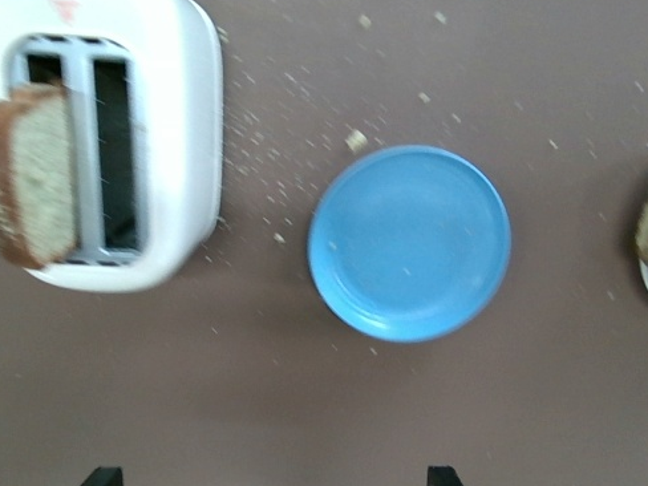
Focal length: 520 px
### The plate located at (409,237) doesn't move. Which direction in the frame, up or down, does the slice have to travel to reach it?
down

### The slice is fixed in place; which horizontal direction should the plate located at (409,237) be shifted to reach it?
left

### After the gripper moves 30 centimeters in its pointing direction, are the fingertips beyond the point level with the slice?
Yes.

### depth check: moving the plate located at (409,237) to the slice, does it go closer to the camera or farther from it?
closer

